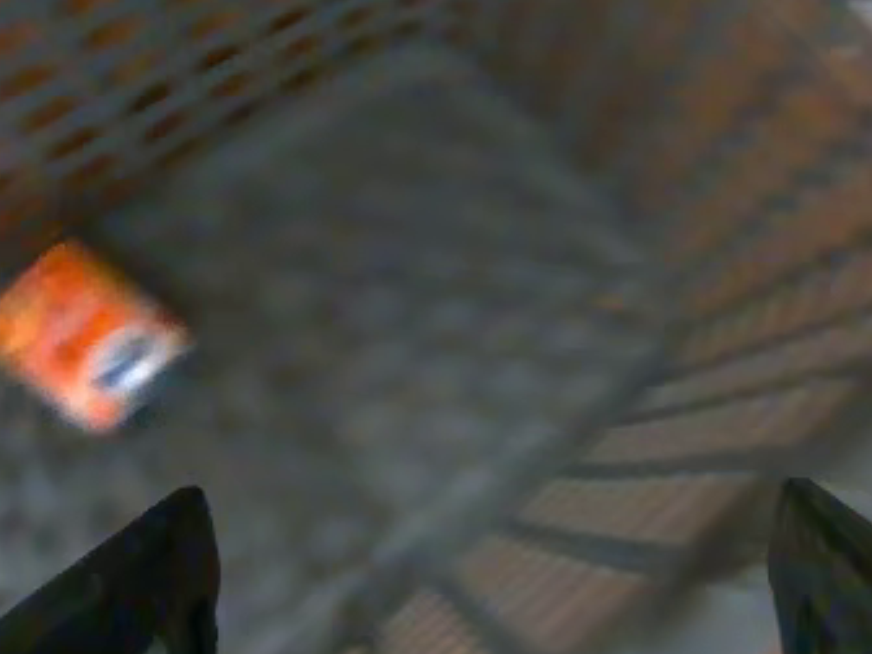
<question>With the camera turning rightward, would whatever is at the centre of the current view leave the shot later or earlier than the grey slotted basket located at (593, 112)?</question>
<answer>Earlier.</answer>
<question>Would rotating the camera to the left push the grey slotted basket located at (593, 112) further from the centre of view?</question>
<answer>Yes.</answer>
